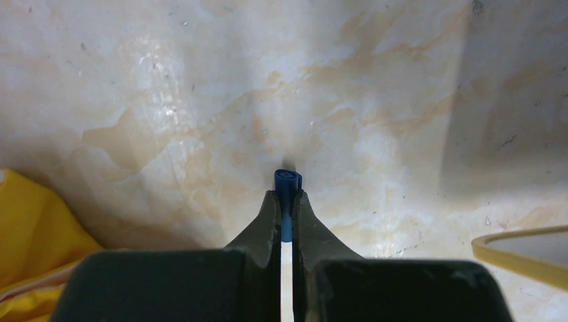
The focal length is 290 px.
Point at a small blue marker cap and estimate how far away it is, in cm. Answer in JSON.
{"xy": [287, 181], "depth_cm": 14.3}
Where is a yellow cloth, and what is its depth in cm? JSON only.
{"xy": [33, 235], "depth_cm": 13.1}
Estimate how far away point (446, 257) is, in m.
0.183
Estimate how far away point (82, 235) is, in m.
0.157
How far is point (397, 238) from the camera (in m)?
0.175
